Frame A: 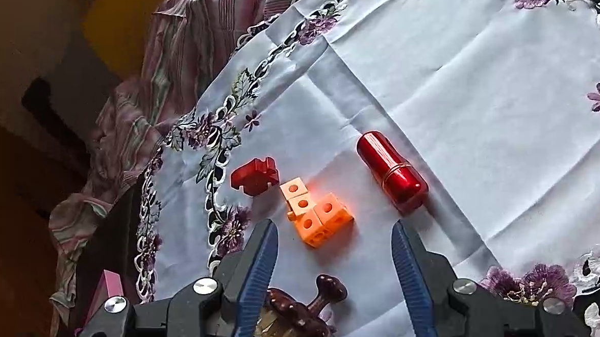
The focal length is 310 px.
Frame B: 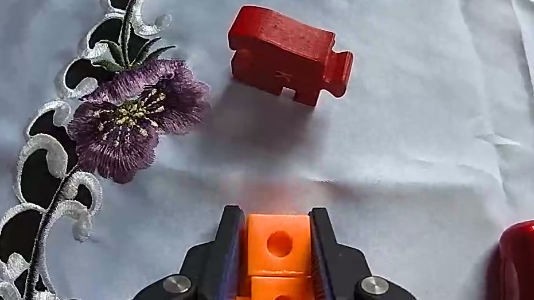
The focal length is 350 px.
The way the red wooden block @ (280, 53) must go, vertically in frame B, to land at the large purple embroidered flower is down.
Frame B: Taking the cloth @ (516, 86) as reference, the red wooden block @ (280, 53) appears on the left side in the photo.
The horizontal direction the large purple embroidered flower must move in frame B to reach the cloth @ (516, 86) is right.
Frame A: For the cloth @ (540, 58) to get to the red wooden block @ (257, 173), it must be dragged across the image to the left.
